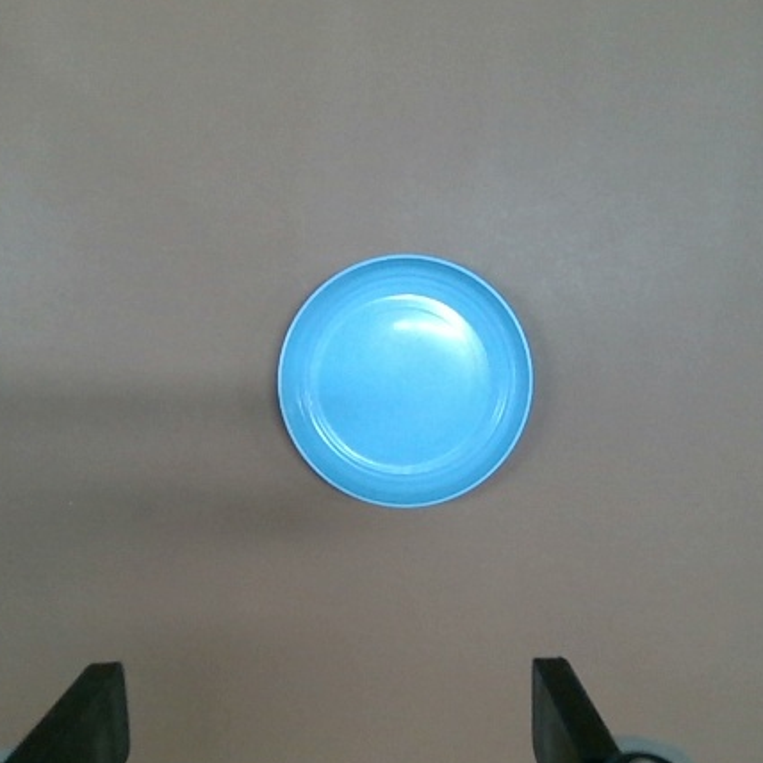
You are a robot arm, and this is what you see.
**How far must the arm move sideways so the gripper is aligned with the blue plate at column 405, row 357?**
Right 1.5 inches

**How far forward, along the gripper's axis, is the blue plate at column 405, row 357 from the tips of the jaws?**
15.6 inches

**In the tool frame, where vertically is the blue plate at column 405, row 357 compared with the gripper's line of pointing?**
Up 2.5 inches

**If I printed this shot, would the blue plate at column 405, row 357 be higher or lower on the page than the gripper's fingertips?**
Higher

